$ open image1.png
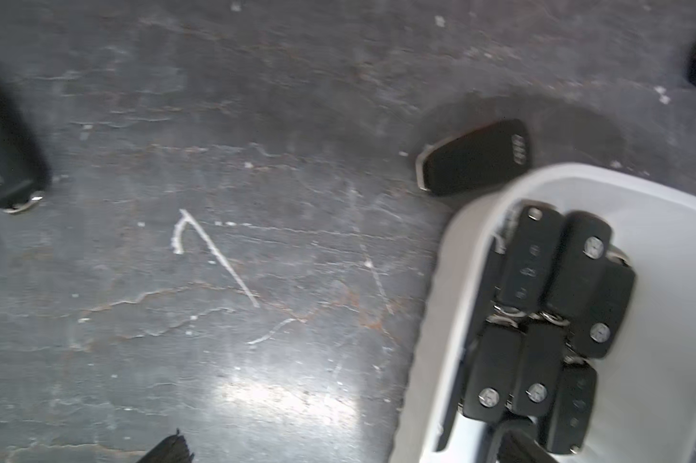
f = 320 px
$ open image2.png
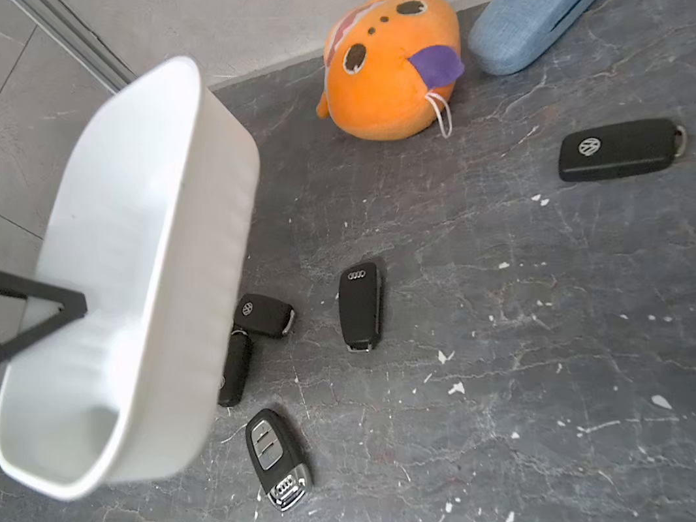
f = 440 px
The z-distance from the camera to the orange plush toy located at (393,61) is 33.1 cm.
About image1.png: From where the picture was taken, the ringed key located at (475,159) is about 19.0 cm away.
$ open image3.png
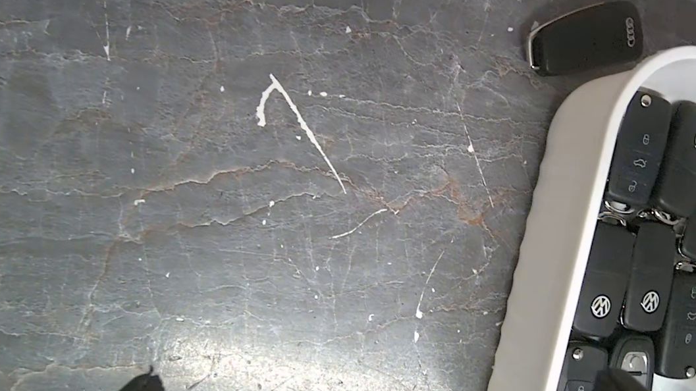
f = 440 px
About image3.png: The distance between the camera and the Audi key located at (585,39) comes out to 24.9 cm.
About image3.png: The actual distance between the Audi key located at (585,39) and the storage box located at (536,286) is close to 13.1 cm.
